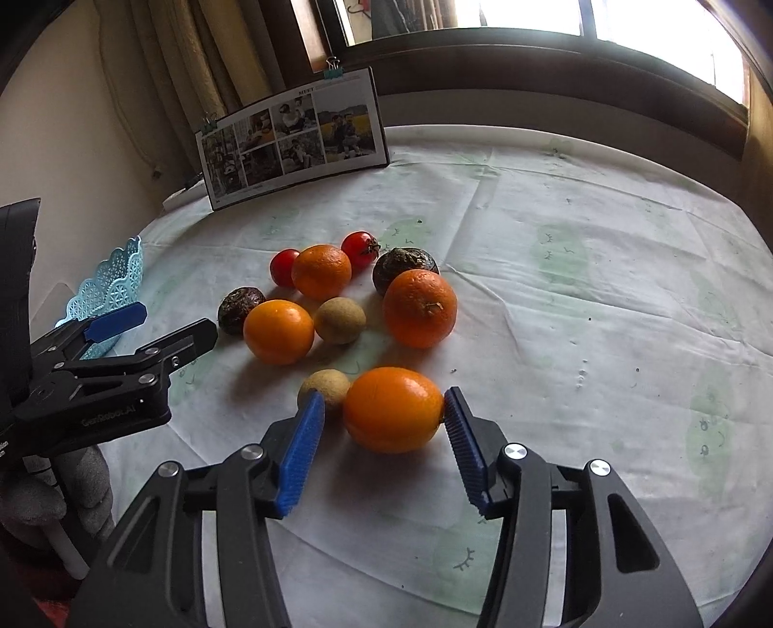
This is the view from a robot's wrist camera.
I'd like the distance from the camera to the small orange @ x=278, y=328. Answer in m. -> 0.151 metres.
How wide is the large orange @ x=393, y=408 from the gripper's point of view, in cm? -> 3.9 centimetres.
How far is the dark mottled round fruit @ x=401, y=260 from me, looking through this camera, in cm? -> 17.5 centimetres.
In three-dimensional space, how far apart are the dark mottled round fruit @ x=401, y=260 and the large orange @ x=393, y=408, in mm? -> 97 millimetres.
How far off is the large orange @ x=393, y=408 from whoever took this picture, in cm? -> 10.6 centimetres.
